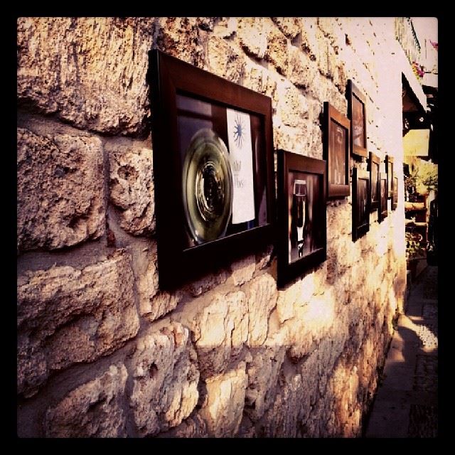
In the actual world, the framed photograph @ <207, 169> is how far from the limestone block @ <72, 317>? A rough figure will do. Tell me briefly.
roughly 0.5 m
